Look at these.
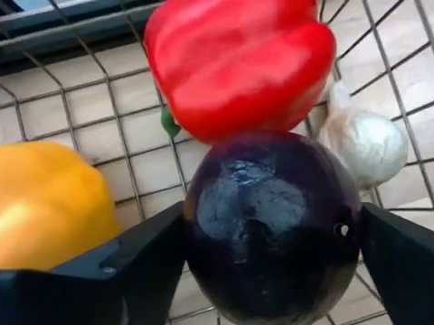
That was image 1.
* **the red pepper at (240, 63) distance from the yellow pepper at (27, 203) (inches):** 4
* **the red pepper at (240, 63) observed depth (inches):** 5
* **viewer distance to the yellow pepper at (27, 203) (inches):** 5
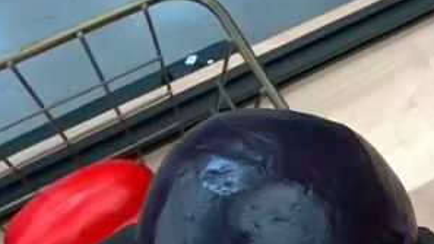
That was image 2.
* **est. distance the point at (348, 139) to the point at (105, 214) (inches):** 7
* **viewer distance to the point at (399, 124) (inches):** 12
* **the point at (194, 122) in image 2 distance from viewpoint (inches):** 12
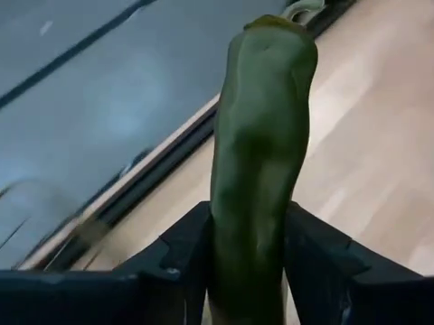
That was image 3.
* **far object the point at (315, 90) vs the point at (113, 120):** point at (113, 120)
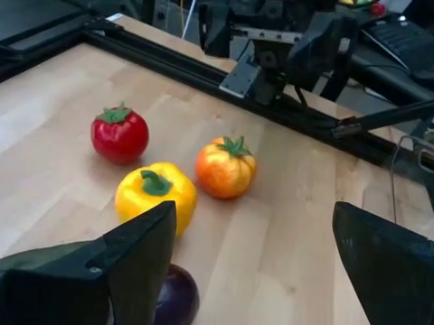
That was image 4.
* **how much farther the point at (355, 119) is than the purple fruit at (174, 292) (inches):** 11
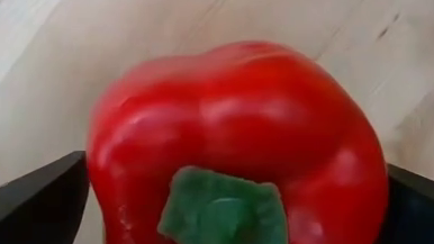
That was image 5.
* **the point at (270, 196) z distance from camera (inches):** 3
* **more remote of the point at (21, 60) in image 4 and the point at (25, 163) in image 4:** point at (21, 60) in image 4
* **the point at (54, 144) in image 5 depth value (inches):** 6
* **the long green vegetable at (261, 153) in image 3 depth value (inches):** 3
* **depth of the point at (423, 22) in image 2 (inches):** 13
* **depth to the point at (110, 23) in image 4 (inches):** 24
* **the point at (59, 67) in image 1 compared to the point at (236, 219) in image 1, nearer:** point at (236, 219) in image 1
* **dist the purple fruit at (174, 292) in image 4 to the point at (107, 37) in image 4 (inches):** 20
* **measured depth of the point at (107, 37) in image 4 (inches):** 23
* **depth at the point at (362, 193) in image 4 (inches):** 18
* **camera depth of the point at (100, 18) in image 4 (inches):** 24
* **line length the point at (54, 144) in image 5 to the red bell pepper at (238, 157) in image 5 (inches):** 4
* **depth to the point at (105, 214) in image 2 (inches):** 9
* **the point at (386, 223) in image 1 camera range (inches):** 3
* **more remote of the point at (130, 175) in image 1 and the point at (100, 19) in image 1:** point at (130, 175) in image 1
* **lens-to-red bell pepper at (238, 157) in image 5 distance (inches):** 3
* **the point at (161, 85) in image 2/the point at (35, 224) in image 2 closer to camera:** point at (35, 224) in image 2
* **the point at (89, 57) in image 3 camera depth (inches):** 59
